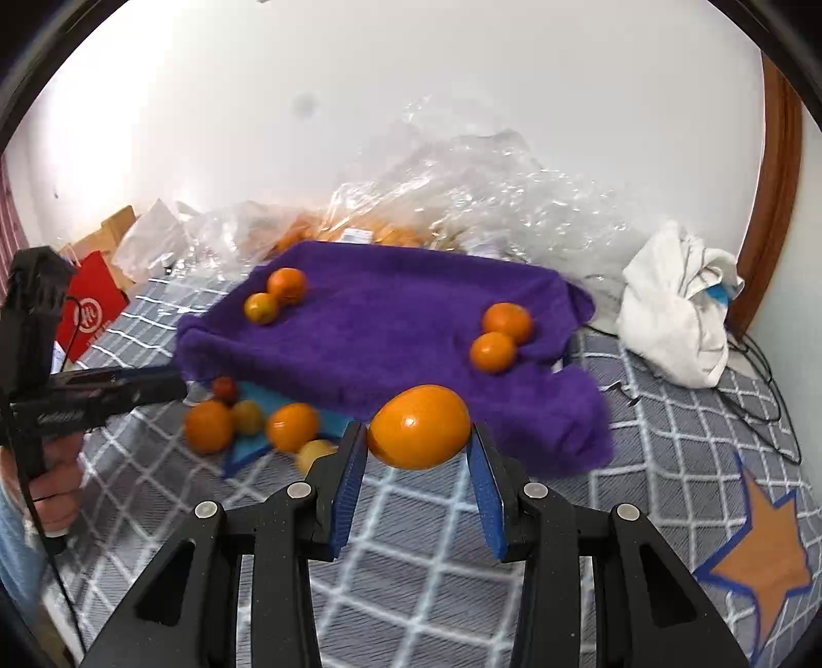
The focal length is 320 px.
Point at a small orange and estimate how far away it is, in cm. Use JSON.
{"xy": [494, 349], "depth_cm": 23.2}
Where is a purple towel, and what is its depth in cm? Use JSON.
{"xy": [386, 321], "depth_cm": 30.3}
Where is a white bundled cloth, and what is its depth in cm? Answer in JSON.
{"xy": [680, 288], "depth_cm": 21.9}
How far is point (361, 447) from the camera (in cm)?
10.5
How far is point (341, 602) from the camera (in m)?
0.122
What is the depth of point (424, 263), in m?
0.353
